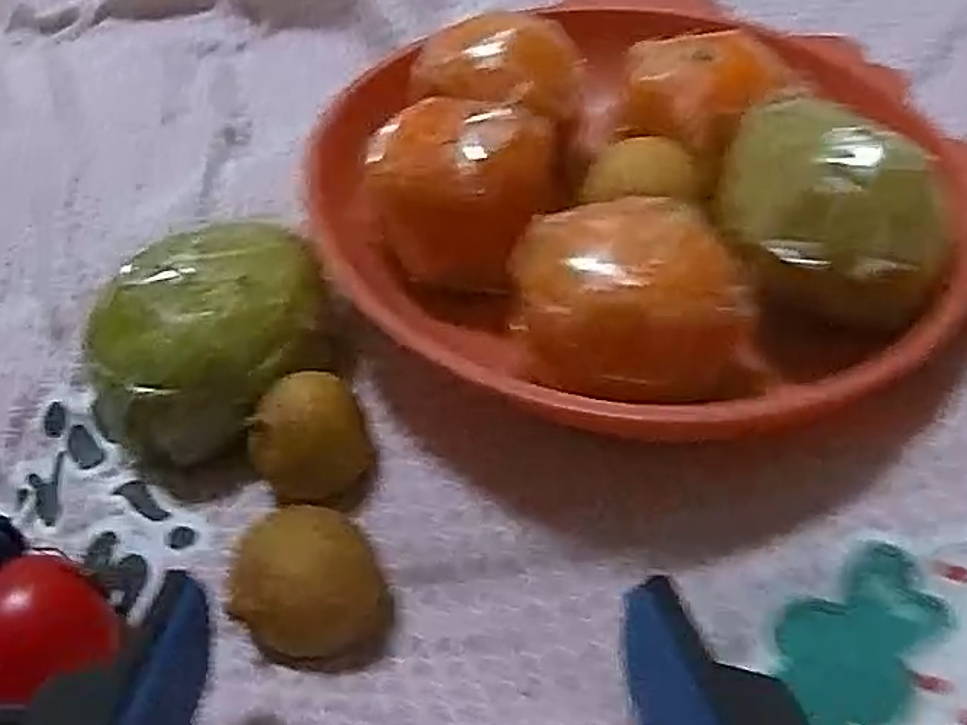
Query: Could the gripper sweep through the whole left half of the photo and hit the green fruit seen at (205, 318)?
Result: yes
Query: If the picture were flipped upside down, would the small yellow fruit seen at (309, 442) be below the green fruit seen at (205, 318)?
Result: no
